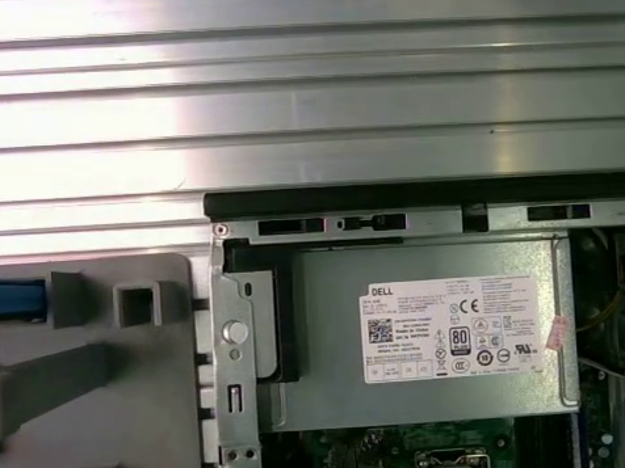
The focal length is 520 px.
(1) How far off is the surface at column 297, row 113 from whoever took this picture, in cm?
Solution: About 38.9 cm
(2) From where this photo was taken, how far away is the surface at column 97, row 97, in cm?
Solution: About 39.0 cm
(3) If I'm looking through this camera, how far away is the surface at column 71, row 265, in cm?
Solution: About 37.6 cm
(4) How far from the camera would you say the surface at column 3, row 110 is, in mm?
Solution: About 390 mm
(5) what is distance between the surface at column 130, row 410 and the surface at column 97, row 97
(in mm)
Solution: About 229 mm
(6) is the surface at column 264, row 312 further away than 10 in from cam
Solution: No
